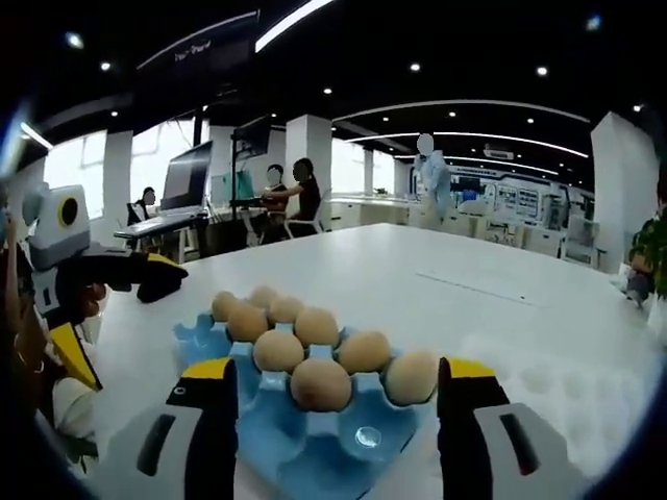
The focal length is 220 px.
1. From this vantage point, how far off is the white bench at pixel 500,313, in m?
0.282 m
2. Report the depth value at the blue egg tray at pixel 313,443. (in m)
0.095 m
3. Judging by depth only, is point 254,229 nearer to the viewer than point 418,408? Write 1 for yes and 0 for no.
0
4. Of the two, point 438,120 and point 168,179, which one is farther back?
point 438,120
5. Who's closer to the camera, point 408,143 or point 226,376?
point 226,376
